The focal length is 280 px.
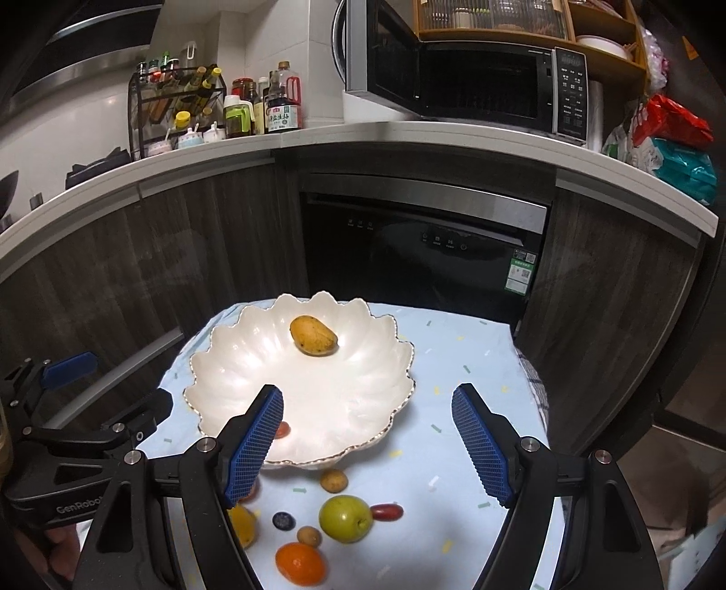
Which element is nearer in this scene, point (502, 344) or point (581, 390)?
point (502, 344)

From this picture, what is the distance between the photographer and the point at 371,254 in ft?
2.109

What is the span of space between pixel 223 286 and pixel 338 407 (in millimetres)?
474

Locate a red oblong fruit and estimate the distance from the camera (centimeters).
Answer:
[387,512], 21.4 centimeters

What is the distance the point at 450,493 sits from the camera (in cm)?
23.6

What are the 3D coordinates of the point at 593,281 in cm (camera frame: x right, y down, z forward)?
(39.6, -5.6, 36.9)

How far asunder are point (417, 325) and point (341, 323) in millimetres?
133

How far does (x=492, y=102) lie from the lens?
1.562 ft

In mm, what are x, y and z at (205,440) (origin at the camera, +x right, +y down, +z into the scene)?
(-52, 41, 73)

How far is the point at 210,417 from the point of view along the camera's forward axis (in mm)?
266

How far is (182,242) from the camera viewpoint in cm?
49.4

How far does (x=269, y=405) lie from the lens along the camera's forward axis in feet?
0.324

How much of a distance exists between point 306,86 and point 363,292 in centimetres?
64.2

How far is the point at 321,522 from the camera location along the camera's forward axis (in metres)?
0.193

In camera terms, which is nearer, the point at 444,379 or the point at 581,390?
the point at 444,379

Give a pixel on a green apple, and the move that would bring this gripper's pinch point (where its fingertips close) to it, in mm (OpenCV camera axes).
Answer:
(346, 518), offset (-18, 135, 58)

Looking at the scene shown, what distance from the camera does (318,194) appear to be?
2.114 ft

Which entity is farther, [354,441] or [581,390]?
[581,390]

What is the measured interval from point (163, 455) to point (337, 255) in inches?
23.28
